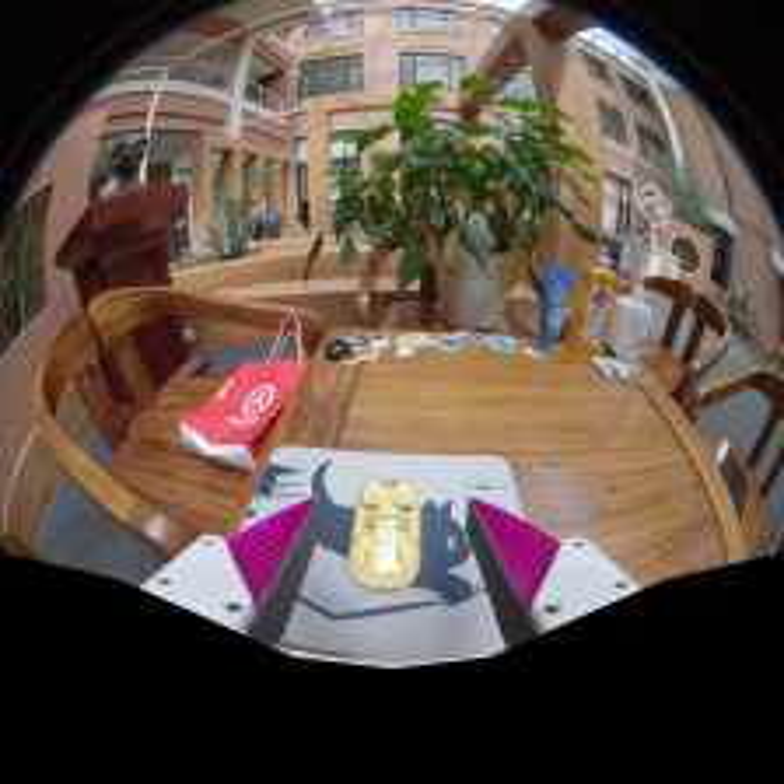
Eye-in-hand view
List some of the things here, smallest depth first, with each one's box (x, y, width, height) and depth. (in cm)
gray cat mouse pad: [245, 448, 277, 217], 18.4 cm
orange bottle: [567, 248, 53, 109], 44.9 cm
blue tube: [539, 266, 35, 88], 46.0 cm
white pump bottle: [606, 284, 45, 76], 46.3 cm
small black object: [326, 340, 24, 20], 48.9 cm
red tote bag: [178, 312, 130, 160], 53.2 cm
small sticker: [434, 336, 28, 18], 54.2 cm
small sticker: [490, 336, 28, 18], 54.5 cm
green potted plant: [326, 80, 272, 249], 77.3 cm

